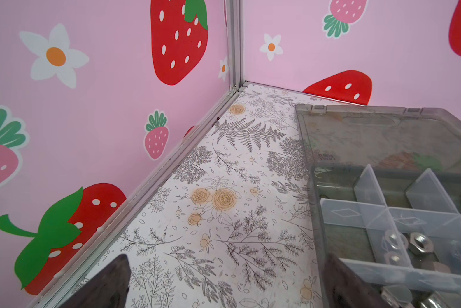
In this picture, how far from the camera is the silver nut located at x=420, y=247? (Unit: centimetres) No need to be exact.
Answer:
25
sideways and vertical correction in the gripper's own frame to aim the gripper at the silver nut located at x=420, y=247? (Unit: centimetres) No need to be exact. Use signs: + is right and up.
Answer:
(24, -12)
